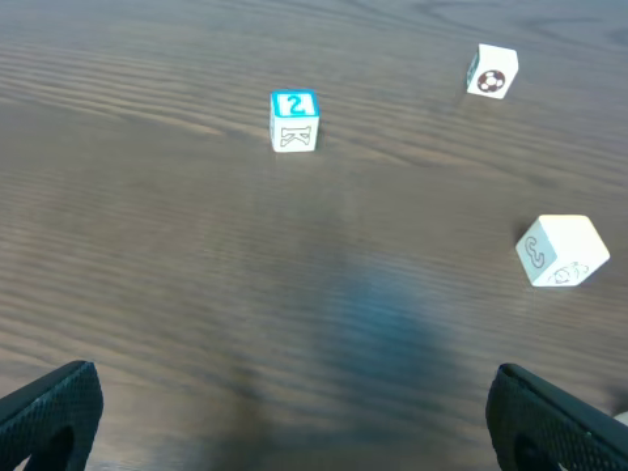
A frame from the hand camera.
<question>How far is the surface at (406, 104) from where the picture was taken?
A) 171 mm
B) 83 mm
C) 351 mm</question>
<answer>C)</answer>
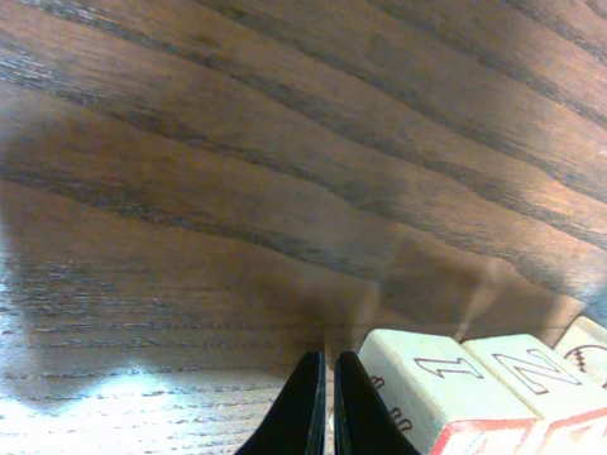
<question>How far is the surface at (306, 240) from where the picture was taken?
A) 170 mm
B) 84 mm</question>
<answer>B)</answer>
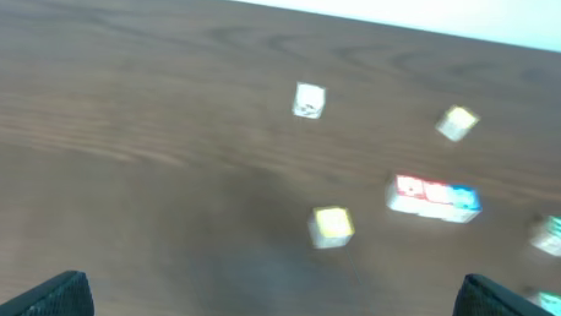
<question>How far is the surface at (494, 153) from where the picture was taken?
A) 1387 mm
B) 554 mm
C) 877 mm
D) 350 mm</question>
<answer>B)</answer>
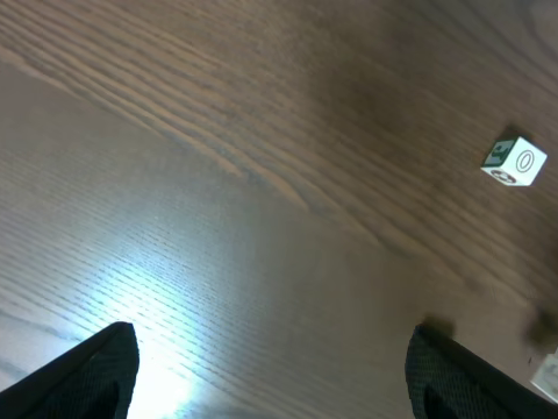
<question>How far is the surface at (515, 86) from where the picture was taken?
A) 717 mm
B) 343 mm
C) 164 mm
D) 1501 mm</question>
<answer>B)</answer>
